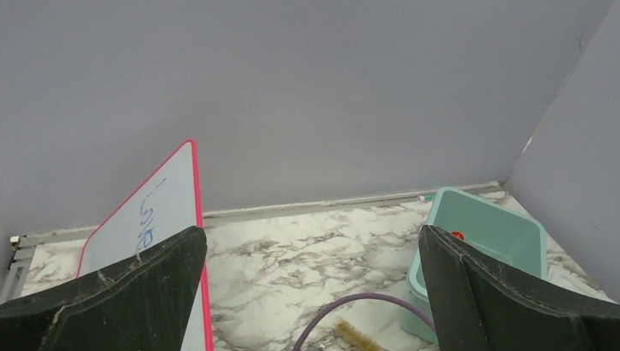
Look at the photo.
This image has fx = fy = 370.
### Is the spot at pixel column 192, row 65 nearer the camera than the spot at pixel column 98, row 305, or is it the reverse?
The spot at pixel column 98, row 305.

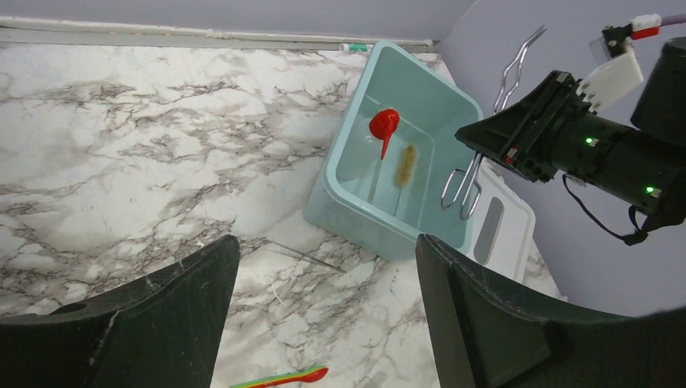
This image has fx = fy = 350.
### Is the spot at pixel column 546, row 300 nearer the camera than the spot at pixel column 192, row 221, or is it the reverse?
The spot at pixel column 546, row 300.

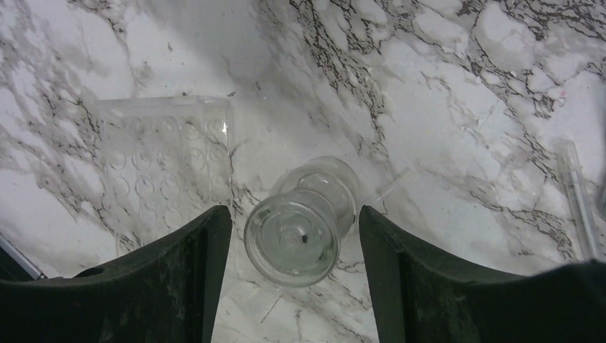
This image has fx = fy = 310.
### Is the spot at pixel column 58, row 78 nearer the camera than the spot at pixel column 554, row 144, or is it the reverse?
The spot at pixel column 554, row 144.

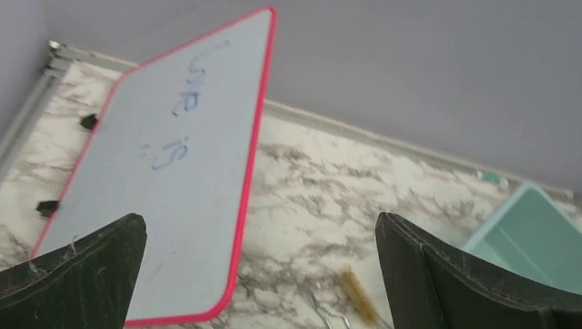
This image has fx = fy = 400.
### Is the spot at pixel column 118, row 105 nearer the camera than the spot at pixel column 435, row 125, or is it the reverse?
The spot at pixel column 118, row 105.

